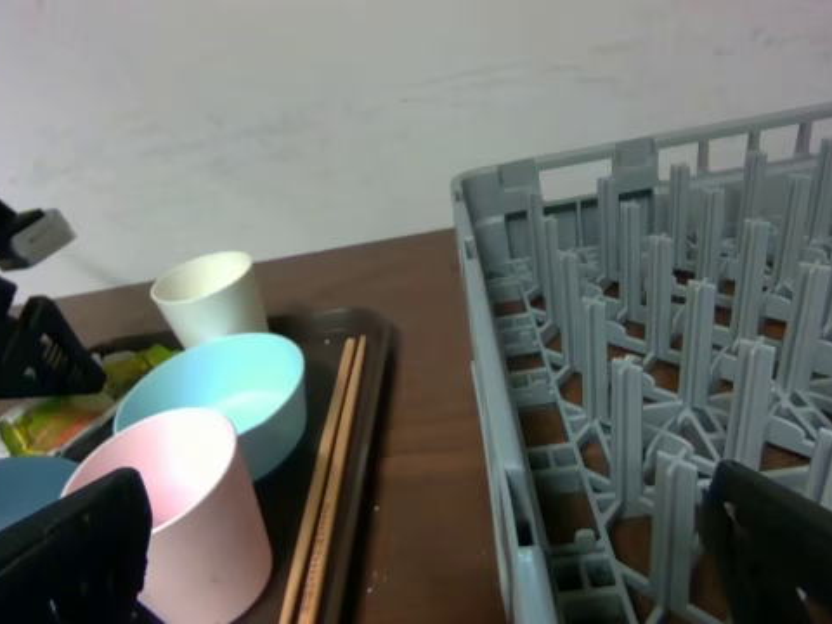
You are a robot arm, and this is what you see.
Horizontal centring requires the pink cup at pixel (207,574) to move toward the right.
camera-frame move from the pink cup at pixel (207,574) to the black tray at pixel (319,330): 0.00 meters to the right, 0.09 meters up and 0.25 meters forward
